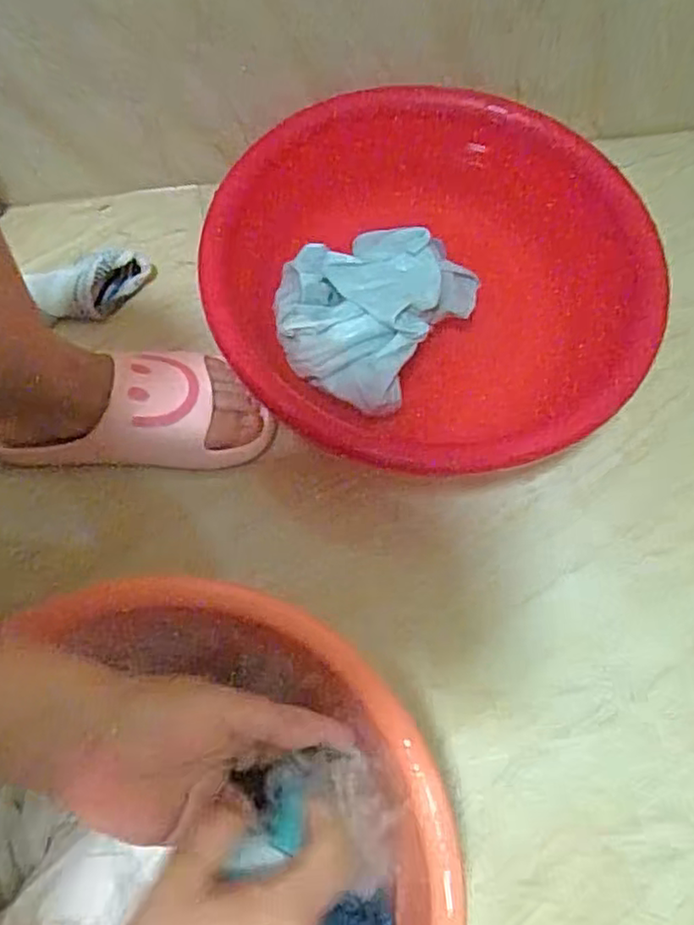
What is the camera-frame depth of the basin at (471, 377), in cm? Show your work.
Opposite edges: (198, 280), (669, 280)
Real size parallel to the image plane ≈ 41.9 cm
Size in pixels = 669 - 198 = 471 px
Focal length ≈ 670 px
Depth = focal length · real size / size in pixels = 670 · 41.9 / 471 = 59.6 cm
